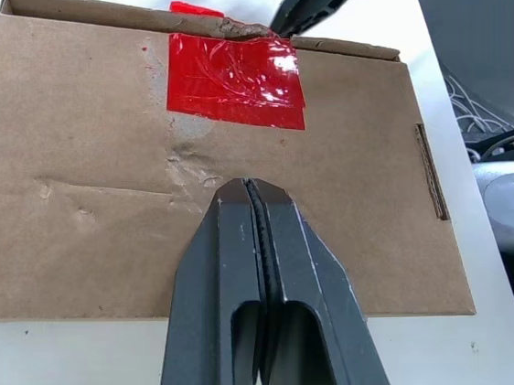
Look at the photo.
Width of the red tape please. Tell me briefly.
A grasp on the red tape requires a jaw opening of about 0.046 meters.
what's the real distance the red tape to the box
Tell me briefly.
The distance from the red tape to the box is 0.039 meters.
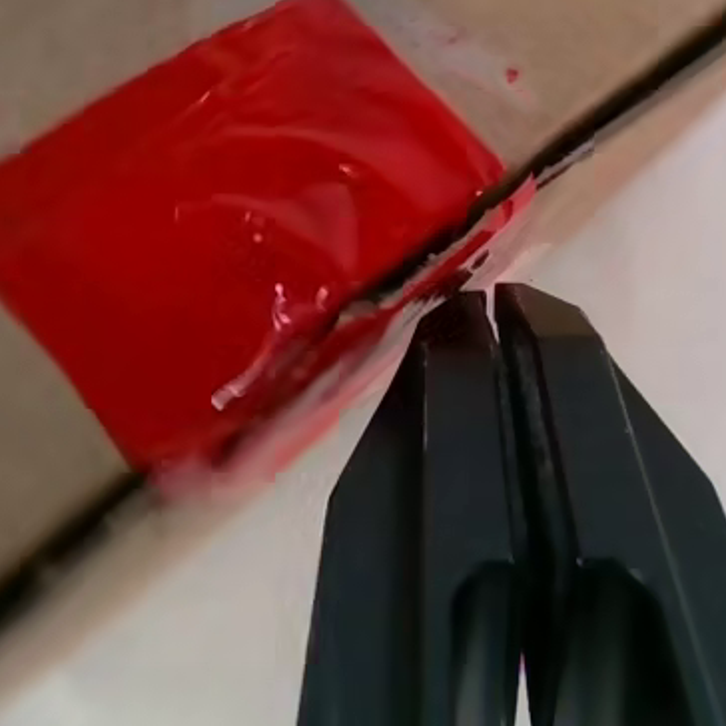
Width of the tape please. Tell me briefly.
A grasp on the tape requires a jaw opening of about 0.042 meters.
